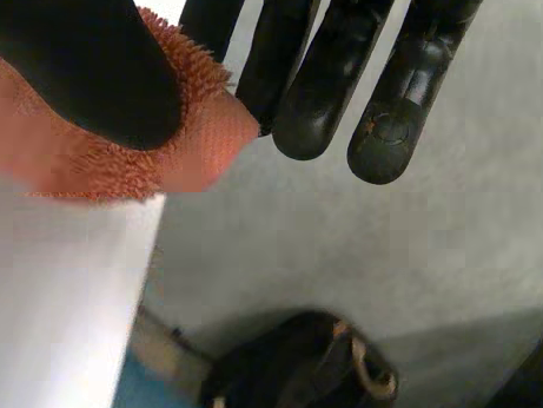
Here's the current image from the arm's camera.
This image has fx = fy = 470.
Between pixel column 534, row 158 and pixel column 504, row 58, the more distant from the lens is pixel column 534, row 158.
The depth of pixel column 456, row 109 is 65.6 cm.
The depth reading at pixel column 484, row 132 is 67.8 cm.
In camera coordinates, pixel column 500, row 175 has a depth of 72.3 cm.
